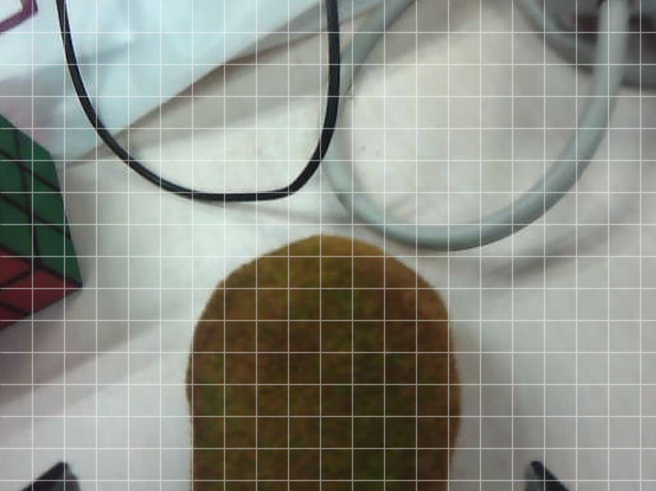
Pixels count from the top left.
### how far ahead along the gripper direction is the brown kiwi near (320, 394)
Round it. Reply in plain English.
The forward offset of the brown kiwi near (320, 394) from the gripper's fingertips along the gripper's axis is 1 cm.

